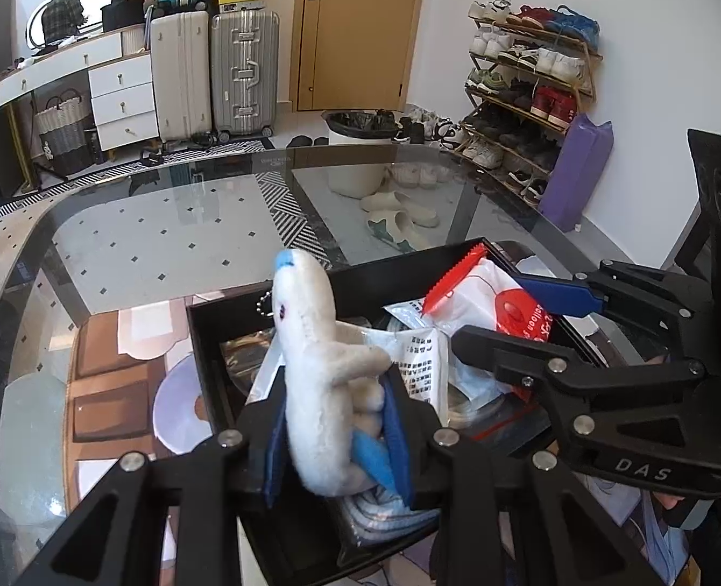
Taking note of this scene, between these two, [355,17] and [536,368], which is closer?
[536,368]

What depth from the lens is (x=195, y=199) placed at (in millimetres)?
347

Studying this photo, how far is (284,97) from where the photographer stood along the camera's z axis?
1.95 meters

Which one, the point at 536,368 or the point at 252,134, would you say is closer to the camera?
the point at 536,368

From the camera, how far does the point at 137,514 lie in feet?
0.15

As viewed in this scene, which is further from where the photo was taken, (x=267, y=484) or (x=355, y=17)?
(x=355, y=17)

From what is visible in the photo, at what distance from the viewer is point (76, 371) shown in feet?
0.53

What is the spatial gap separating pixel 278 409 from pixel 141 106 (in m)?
1.82

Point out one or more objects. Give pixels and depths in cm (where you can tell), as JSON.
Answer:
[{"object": "black box", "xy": [202, 341], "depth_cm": 12.4}, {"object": "bin", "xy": [363, 132], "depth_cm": 101.9}, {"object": "shoe rack", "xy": [530, 83], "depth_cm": 123.2}, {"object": "glass table", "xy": [153, 234]}]

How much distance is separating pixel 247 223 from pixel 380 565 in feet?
1.04

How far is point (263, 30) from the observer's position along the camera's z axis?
3.884 ft

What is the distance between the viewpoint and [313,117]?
1.99m

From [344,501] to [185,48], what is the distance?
1.79 m

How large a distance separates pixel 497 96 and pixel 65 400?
183.7 centimetres

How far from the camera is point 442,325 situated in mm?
145

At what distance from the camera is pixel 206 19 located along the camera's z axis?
3.394 ft

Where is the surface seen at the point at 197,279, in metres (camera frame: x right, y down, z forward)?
(-0.133, -0.011, 0.247)

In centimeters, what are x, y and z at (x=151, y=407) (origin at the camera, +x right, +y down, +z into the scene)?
(-12.3, 6.9, 16.0)
